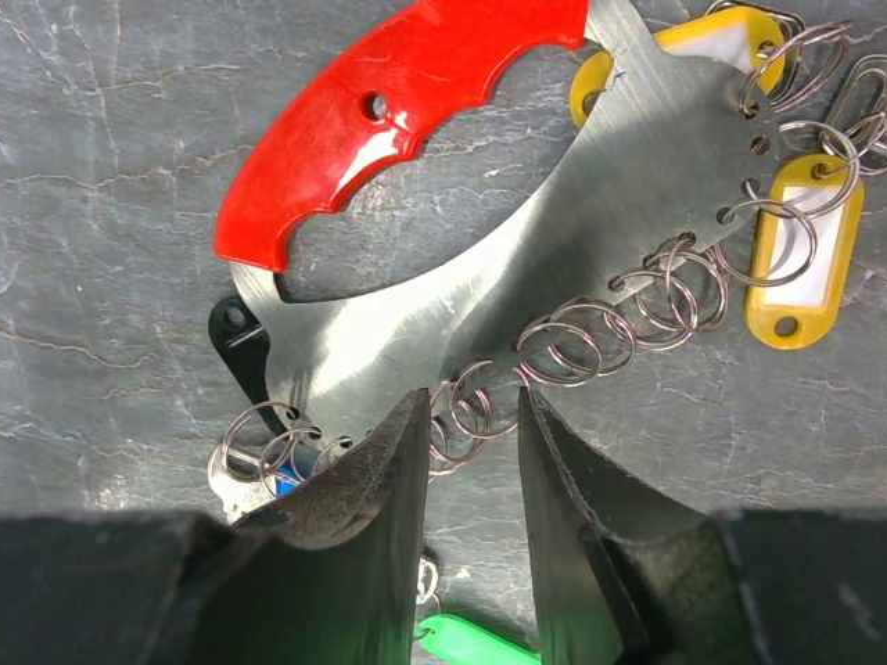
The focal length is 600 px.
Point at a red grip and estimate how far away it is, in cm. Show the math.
Location: (428, 63)
Edges: (345, 52), (418, 148)
Apparent size = √((418 − 345)² + (148 − 52)²) = 121 px
Physical size ≈ 2.8 cm
Depth = focal length × physical size ÷ apparent size = 600 × 2.8 ÷ 121 = 13.9 cm
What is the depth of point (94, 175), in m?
0.163
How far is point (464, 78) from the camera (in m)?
0.142
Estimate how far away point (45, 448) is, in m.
0.192
